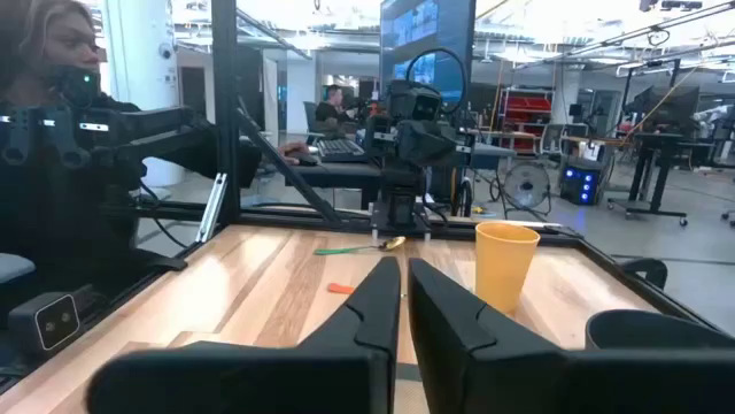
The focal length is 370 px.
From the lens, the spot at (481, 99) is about 534.6 cm away.
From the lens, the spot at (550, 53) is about 519.2 cm away.
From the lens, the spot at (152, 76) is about 386.7 cm away.
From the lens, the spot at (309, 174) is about 110.4 cm away.
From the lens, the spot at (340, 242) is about 71.8 cm away.
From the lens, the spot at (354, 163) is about 122.6 cm away.
